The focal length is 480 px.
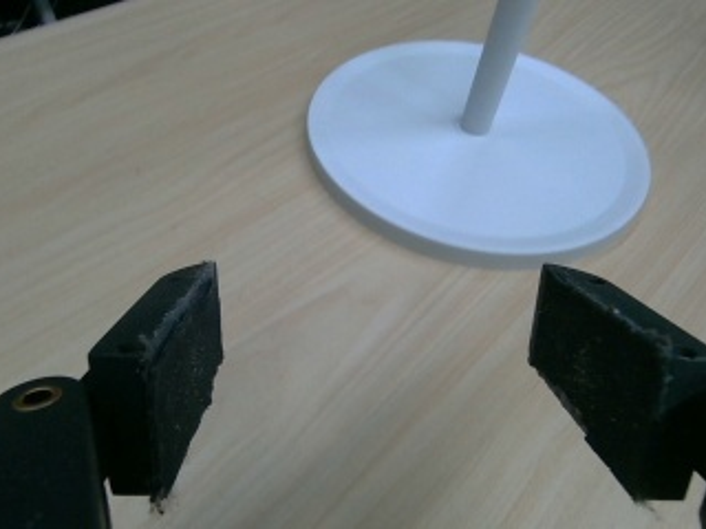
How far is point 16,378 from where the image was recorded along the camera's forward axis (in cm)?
18.9

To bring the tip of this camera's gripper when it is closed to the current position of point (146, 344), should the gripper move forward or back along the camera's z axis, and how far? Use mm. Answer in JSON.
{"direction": "back", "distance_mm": 46}

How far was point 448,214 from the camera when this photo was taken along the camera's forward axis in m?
0.254

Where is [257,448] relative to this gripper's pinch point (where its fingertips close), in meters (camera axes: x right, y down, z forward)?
(-0.043, 0.064, 0.068)

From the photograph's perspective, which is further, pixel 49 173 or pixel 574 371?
pixel 49 173

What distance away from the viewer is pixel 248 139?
298 mm

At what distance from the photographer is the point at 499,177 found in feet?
0.905

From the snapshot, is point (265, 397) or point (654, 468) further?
point (265, 397)

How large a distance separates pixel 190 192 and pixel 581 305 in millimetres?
224

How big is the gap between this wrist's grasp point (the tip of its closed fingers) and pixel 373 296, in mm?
117

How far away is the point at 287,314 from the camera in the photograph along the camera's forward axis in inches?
8.64

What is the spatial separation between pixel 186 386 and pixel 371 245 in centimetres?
17.7

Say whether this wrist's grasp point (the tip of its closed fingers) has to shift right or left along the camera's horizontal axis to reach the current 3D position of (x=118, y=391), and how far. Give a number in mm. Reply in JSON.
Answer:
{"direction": "left", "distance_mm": 39}

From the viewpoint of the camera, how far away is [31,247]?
23.0 cm

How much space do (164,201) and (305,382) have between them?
0.131 meters

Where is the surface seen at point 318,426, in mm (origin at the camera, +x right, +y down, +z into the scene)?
(-14, 64, 189)

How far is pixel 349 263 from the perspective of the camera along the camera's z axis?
24.1 centimetres

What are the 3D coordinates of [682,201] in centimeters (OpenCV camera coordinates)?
(19.6, -3.7, 29.0)

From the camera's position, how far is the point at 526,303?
0.235 m

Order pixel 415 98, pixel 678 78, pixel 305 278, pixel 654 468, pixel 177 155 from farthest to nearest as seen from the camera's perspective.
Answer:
pixel 678 78, pixel 415 98, pixel 177 155, pixel 305 278, pixel 654 468

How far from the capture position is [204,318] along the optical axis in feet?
0.287

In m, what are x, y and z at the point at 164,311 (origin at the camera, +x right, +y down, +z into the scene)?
(-0.031, 0.008, 0.076)

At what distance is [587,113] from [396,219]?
0.171 meters

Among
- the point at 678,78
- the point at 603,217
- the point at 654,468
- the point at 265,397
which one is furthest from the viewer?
the point at 678,78

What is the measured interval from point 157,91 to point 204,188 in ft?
0.383

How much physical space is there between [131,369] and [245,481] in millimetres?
128

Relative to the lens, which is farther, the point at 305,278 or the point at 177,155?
the point at 177,155
